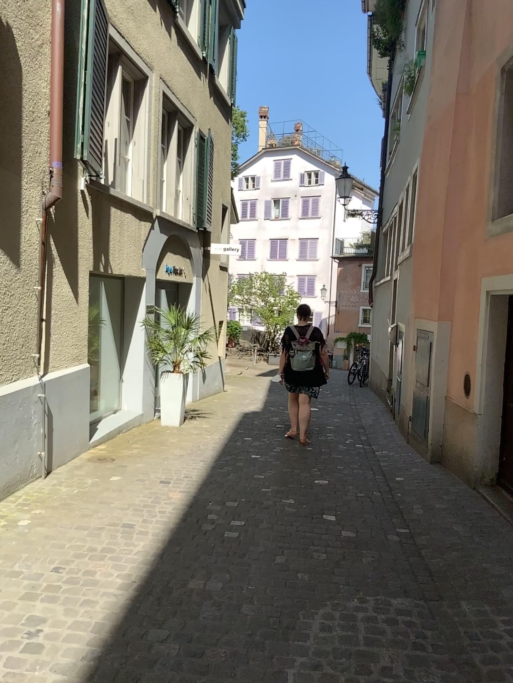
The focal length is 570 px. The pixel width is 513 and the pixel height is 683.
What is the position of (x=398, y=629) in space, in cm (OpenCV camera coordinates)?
(64, 133, 262)

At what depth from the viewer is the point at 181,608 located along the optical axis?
2.70 meters

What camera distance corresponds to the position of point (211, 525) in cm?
386

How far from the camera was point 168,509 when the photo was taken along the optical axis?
4.12 metres

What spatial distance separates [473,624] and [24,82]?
14.8 feet

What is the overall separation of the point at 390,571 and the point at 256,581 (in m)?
0.81

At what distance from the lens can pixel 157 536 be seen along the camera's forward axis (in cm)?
362

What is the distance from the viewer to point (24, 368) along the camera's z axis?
441 cm

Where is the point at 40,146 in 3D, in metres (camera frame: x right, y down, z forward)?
(-1.74, -1.54, 4.56)

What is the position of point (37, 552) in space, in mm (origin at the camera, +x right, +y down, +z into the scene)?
(-1248, 1208, 3234)

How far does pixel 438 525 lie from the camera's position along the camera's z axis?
4.07m

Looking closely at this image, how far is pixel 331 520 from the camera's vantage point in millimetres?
4117

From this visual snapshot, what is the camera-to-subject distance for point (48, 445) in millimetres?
4789

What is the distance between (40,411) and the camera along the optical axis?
4.59 meters

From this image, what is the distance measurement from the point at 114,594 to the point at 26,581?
0.46 m
